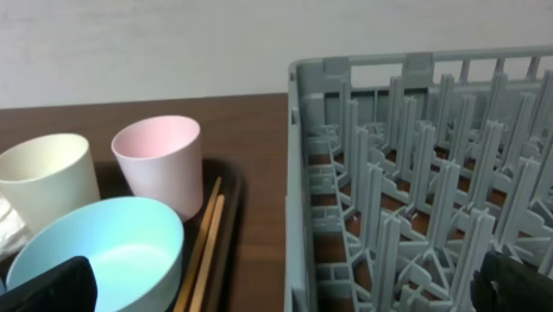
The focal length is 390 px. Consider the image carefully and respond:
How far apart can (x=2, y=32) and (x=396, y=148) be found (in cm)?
61.0

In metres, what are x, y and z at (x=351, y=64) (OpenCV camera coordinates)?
(0.089, -0.108, 0.455)

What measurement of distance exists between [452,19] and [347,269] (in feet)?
1.436

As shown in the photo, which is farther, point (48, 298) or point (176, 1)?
point (176, 1)

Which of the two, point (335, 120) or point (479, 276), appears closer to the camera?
point (479, 276)

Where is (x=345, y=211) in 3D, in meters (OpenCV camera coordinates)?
(0.062, 0.049, 0.346)

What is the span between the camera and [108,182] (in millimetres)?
431

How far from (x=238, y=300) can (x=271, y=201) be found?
0.118 m

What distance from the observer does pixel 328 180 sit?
1.291 feet

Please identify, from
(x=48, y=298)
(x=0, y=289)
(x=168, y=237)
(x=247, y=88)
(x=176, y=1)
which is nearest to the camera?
(x=48, y=298)

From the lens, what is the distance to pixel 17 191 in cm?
29.7

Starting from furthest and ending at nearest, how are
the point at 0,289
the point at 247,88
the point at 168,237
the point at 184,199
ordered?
the point at 247,88
the point at 184,199
the point at 168,237
the point at 0,289

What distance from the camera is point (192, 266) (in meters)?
0.305

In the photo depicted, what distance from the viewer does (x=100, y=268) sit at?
319 millimetres

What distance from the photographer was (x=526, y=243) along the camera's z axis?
0.955 ft

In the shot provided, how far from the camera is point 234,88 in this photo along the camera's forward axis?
624 mm

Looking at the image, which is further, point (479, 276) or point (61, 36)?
point (61, 36)

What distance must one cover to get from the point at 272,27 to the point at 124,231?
1.214 feet

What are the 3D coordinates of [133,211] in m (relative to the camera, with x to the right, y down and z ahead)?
(-0.123, 0.048, 0.335)

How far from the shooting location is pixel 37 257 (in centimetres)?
28.4

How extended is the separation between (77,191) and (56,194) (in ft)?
0.060

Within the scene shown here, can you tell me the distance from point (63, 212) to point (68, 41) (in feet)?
1.247

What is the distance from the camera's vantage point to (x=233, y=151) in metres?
0.476
